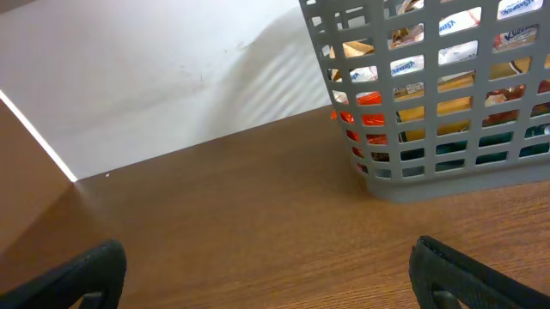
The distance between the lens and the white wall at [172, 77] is 0.575 m.
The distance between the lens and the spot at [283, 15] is 0.521 m.
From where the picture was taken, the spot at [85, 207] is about 0.553 m away.
